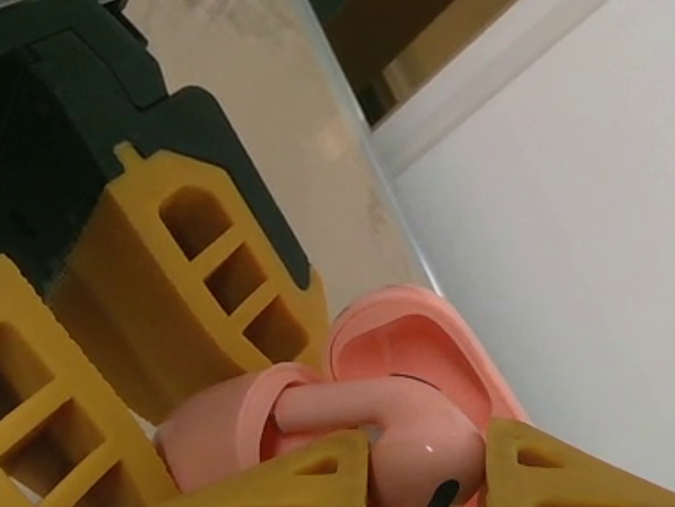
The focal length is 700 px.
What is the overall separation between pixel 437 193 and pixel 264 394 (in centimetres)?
68.1

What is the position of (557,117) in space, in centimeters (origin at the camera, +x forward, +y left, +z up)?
(64.9, -21.3, 13.2)

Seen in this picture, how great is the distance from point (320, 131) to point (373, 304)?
0.584 m

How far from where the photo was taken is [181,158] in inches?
4.31

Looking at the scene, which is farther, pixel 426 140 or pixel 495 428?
pixel 426 140

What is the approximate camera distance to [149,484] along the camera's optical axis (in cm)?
9.8

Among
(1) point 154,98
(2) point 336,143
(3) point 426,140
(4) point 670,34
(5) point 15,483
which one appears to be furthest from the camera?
(3) point 426,140

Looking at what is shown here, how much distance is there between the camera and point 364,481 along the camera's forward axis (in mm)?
78

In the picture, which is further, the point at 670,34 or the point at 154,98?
the point at 670,34

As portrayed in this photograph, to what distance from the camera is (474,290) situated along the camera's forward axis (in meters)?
0.737

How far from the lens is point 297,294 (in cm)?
12.3

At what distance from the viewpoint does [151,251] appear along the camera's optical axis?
105 mm

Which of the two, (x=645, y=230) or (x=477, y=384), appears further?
(x=645, y=230)

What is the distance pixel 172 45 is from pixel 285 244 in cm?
53.2

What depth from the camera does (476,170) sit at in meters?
0.724

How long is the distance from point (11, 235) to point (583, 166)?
1.936 feet

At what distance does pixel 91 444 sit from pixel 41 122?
0.045m

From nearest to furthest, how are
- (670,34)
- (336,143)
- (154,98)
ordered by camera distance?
(154,98)
(670,34)
(336,143)

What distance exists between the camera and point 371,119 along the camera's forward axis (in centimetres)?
82.1

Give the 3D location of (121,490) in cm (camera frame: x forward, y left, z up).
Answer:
(9.7, 2.8, -3.1)

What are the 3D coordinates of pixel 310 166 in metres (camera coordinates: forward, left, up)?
(0.636, 0.024, 0.079)

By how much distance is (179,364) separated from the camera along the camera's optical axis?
0.117 meters

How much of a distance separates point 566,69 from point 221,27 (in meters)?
0.330
